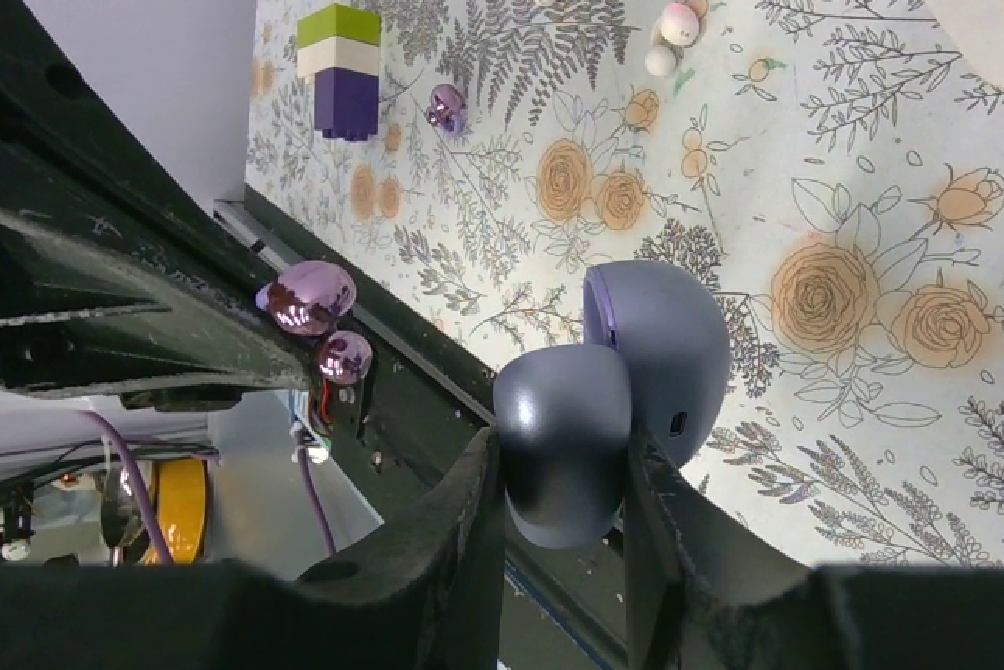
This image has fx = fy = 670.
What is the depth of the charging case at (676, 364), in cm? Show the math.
Physical size ≈ 4.0 cm
Edges: (616, 262), (713, 427)
Size in the image = sqrt((713 - 616)^2 + (427 - 262)^2) = 191 px
Depth = focal length * physical size / size in the image = 670 * 4.0 / 191 = 14.0 cm
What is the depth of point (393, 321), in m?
0.468
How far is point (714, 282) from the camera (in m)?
0.272
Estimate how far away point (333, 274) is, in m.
0.147
